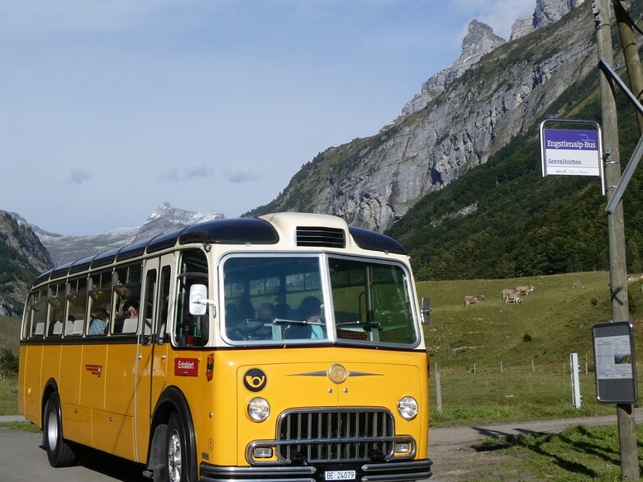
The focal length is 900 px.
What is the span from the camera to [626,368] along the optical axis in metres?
10.7

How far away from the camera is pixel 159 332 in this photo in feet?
35.2

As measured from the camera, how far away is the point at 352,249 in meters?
10.3

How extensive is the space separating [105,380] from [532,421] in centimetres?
1349

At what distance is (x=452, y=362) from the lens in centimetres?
7217

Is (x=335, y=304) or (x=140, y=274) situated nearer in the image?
(x=335, y=304)

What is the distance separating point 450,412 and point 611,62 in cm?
1474

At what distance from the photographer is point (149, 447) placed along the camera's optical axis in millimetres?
10598

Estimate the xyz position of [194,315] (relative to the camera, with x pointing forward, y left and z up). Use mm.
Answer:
(9694, 1370, -809)

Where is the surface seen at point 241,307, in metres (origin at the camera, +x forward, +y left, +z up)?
(9.50, 0.84, -0.70)

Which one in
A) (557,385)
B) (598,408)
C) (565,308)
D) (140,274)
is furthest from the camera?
(565,308)

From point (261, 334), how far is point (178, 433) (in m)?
1.51

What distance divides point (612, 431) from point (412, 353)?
9186 mm

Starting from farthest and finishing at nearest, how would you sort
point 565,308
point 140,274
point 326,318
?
point 565,308
point 140,274
point 326,318

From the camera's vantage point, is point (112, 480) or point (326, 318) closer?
point (326, 318)

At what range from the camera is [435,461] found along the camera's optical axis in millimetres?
14424

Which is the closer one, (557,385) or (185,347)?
(185,347)

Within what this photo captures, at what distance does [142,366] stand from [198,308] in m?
2.31

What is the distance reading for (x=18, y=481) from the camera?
1296 cm

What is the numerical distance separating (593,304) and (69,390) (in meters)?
66.8

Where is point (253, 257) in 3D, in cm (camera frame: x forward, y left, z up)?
(978, 74, -18)

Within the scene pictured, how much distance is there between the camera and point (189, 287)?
10.1 m

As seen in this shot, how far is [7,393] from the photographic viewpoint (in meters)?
47.2
